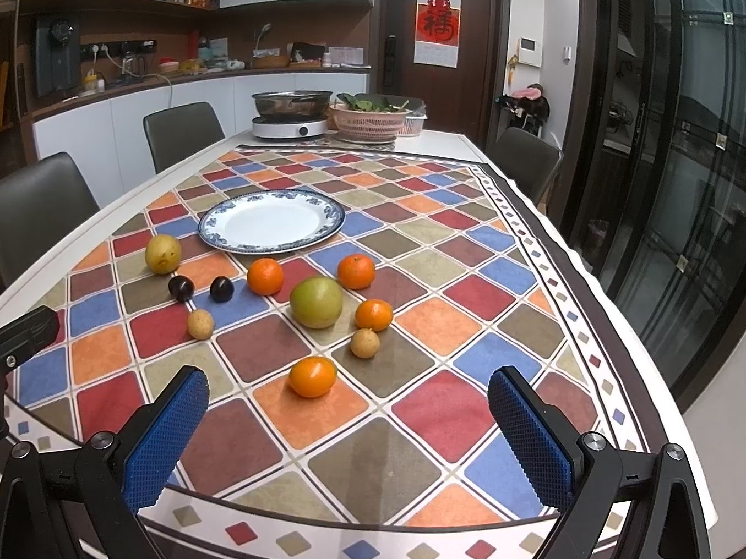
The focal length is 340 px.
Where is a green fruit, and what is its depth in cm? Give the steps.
Location: (316, 301)
Edges: (290, 308), (343, 297)
Size in pixels = sqrt((343 - 290)**2 + (308 - 297)**2) = 54 px
Real size ~ 4.7 cm
Depth = focal length * real size / size in pixels = 340 * 4.7 / 54 = 29.6 cm
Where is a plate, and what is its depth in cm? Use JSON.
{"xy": [271, 221], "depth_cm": 49.7}
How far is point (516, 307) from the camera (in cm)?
35.0
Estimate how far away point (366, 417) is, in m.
0.235
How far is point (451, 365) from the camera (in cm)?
28.0
